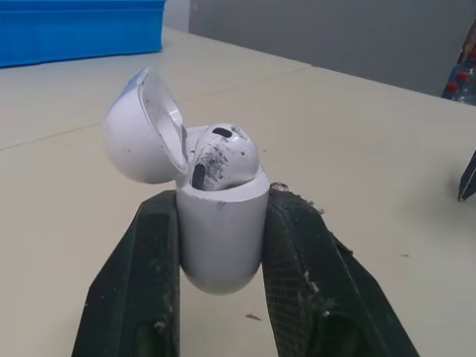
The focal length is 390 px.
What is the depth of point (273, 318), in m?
0.08
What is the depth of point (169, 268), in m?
0.07
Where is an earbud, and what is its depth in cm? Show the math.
Location: (225, 163)
Edge pixels: (194, 157), (258, 157)
Span in pixels = 258 - 194 = 64 px
True span ~ 1.3 cm
Distance from the camera = focal length * true span / span in pixels = 390 * 1.3 / 64 = 7.9 cm
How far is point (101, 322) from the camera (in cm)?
6.0
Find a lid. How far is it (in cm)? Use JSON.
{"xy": [144, 130], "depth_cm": 7.3}
